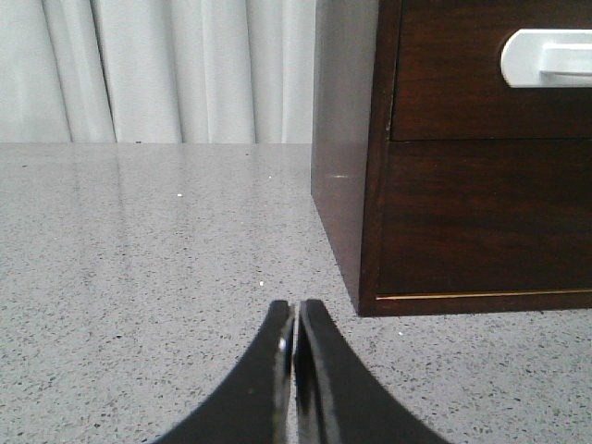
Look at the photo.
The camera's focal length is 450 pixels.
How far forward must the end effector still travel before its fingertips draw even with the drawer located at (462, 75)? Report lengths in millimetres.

158 mm

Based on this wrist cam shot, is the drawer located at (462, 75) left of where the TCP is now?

No

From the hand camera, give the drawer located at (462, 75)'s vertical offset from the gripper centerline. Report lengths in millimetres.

Up 50 mm

